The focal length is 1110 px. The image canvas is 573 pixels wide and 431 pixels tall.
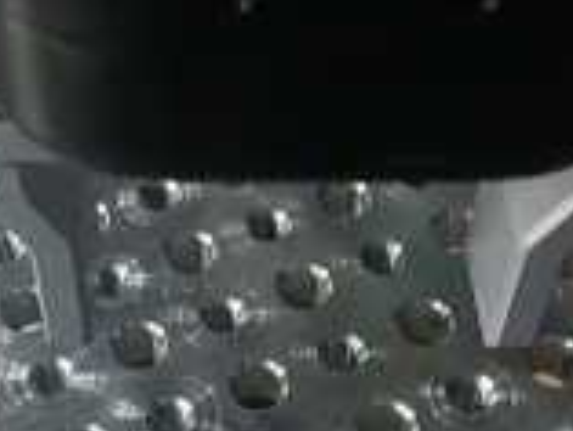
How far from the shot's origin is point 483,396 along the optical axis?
0.548 ft

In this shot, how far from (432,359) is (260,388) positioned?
2.7 centimetres

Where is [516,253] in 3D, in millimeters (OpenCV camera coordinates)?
(31, 5, 151)

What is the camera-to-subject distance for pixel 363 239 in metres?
0.186

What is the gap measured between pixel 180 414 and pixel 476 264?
0.050 metres

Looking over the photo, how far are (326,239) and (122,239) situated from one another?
0.034 m

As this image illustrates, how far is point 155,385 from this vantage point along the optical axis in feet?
0.548

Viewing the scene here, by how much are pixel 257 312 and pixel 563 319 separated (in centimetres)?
4.8

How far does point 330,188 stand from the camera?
19.2 centimetres

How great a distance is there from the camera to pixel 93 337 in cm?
17.3

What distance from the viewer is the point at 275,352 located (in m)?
0.171

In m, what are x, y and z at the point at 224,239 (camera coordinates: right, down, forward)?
(-0.010, 0.004, 0.186)

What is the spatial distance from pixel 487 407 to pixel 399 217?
0.125 feet

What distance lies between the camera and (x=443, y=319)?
17.6 cm

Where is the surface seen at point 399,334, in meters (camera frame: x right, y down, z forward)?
(0.018, 0.019, 0.173)

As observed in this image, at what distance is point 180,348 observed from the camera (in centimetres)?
17.2

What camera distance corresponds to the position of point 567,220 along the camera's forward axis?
5.66 inches
